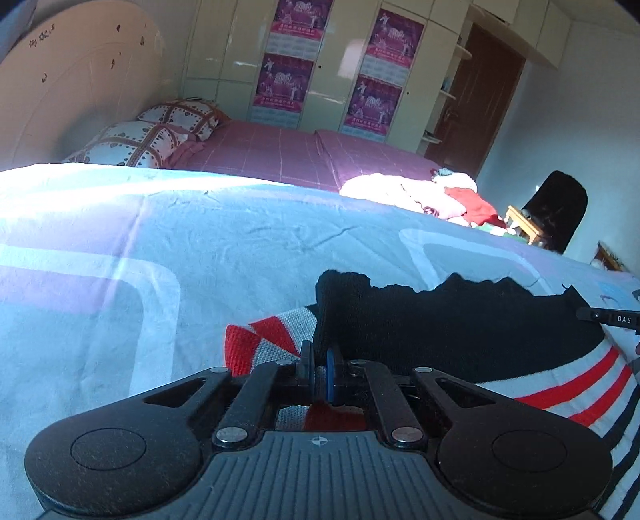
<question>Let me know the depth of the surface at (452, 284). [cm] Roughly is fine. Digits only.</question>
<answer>26</answer>
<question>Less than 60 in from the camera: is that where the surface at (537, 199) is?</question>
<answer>no</answer>
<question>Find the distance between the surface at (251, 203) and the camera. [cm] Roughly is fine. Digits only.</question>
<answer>29</answer>
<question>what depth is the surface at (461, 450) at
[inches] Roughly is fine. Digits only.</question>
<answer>2</answer>
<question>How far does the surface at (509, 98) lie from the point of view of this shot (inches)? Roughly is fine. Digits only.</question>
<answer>100</answer>
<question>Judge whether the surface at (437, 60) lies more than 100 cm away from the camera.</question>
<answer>yes</answer>
